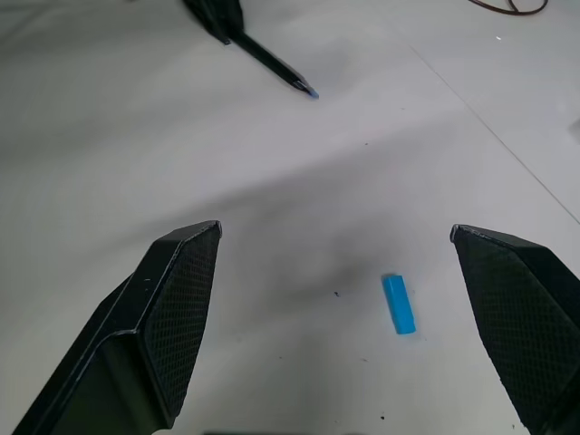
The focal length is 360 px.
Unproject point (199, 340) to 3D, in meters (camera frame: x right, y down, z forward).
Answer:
(-0.020, 0.029, 0.085)

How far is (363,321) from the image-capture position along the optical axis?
0.198m

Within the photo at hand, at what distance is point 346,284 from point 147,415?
15.7 centimetres

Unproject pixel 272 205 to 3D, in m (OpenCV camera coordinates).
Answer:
(-0.008, -0.008, 0.229)

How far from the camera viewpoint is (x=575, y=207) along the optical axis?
29.5 cm

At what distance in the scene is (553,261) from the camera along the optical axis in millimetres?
71

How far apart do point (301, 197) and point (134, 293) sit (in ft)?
0.588

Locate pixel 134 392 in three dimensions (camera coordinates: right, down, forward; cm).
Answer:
(-2.6, 3.1, 6.2)

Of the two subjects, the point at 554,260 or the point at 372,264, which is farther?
the point at 372,264

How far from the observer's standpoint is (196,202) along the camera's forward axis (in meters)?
0.218

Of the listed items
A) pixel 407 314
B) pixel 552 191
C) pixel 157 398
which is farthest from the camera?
pixel 552 191

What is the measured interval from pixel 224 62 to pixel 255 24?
0.221 ft

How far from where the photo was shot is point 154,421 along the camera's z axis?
2.64 inches

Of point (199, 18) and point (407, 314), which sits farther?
point (199, 18)

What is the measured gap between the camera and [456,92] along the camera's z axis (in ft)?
1.126

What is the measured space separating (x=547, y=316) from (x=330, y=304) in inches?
5.51

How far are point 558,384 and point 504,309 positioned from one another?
18 millimetres

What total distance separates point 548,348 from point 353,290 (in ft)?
0.477

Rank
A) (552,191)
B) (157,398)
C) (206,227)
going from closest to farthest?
(157,398), (206,227), (552,191)

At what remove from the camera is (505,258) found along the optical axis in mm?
78

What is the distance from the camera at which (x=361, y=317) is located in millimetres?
198

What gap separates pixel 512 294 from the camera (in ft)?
0.246

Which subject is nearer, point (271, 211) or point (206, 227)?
point (206, 227)
